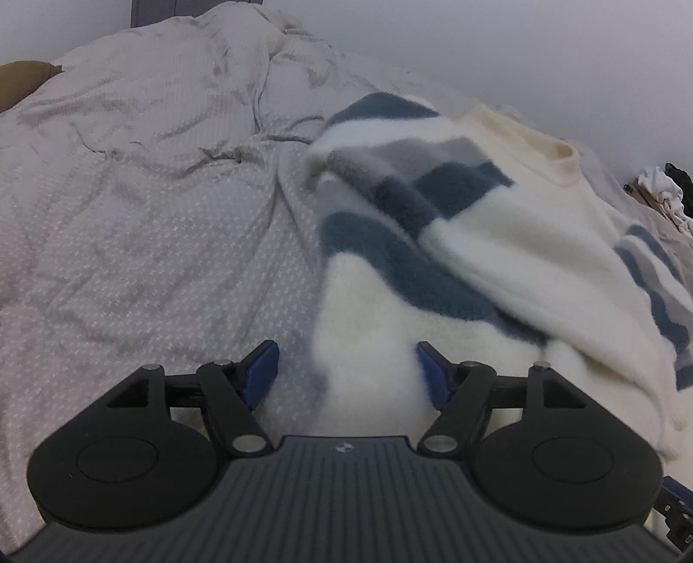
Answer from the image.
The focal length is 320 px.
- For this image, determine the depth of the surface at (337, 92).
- 38.6 centimetres
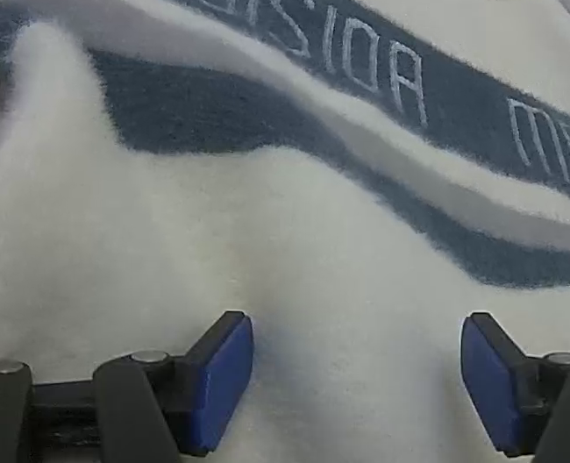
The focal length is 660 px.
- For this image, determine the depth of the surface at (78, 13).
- 20.1 centimetres
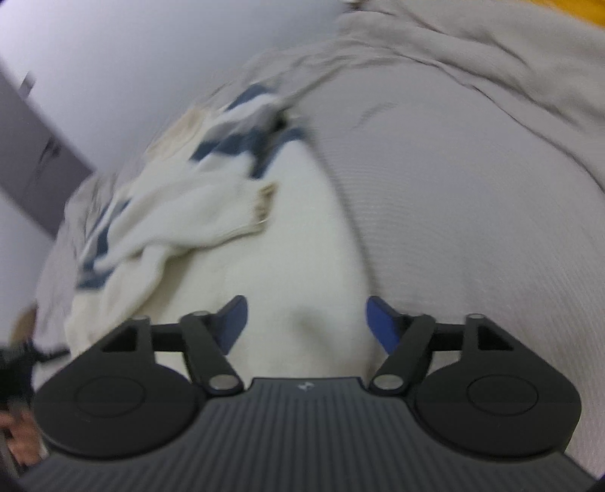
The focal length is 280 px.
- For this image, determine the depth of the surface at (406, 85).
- 32.0 centimetres
